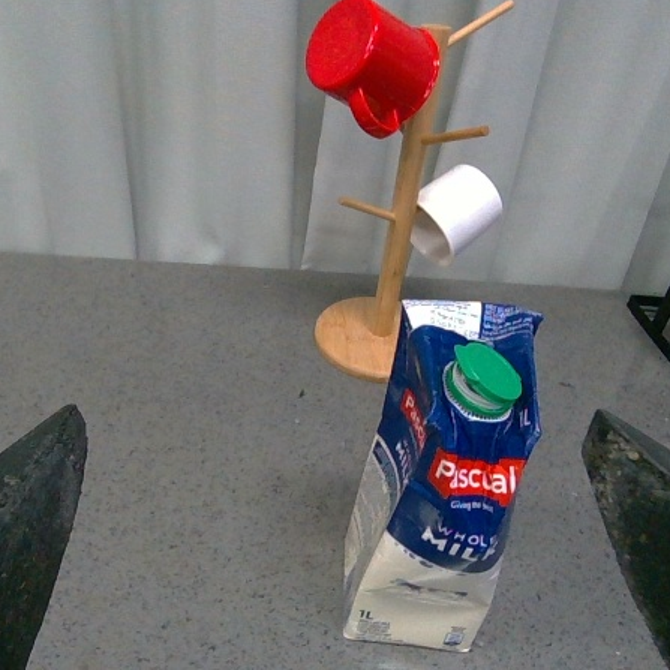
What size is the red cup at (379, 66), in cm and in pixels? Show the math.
True size ≈ 9.1 cm
Endpoints: (324, 16), (422, 105)
Size in pixels = √((422 - 324)² + (105 - 16)²) = 132 px
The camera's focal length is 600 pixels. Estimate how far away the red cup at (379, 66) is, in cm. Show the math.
Distance = focal length × true size / size in pixels = 600 × 9.1 / 132 = 41.4 cm
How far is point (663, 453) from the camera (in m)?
0.085
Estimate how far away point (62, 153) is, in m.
0.638
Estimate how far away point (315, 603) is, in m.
0.363
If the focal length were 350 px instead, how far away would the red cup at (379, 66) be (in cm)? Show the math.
Distance = focal length × true size / size in pixels = 350 × 9.1 / 132 = 24.1 cm
